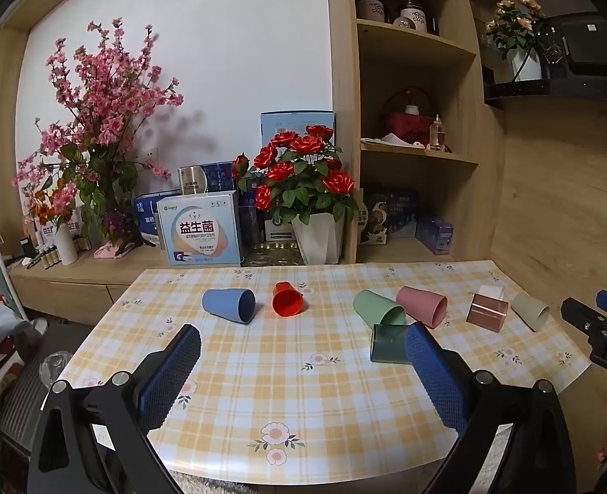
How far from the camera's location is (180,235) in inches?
31.56

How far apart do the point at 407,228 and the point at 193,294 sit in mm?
868

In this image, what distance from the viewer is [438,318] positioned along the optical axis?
49.6 cm

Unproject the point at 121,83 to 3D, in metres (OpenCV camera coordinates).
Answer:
(-0.771, -0.703, 0.705)

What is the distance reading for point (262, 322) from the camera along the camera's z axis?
0.53m

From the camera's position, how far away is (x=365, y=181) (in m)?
1.02

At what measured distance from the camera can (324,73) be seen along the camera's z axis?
86.1 cm

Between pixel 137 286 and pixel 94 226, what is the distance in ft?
2.35

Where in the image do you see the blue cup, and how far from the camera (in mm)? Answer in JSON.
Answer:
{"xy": [229, 304], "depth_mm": 495}

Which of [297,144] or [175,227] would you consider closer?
[297,144]

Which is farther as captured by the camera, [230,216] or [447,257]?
[447,257]

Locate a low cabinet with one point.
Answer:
(76, 275)

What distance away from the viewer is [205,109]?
0.90 meters

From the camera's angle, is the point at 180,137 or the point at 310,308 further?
the point at 180,137

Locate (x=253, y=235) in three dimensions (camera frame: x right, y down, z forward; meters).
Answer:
(-0.193, -0.043, 0.970)

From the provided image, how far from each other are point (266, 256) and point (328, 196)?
351mm

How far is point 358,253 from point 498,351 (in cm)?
59.5

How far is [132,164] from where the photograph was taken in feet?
2.92

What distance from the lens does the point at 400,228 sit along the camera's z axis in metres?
1.03
